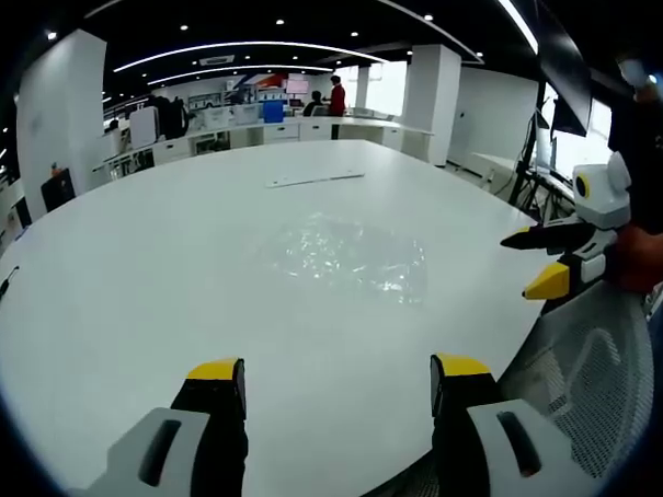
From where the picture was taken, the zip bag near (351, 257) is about 34 cm away.
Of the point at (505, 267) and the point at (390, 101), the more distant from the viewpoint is the point at (390, 101).
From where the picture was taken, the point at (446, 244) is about 38 cm away.
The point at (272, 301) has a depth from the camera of 26 cm.
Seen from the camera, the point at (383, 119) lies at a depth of 401 cm.
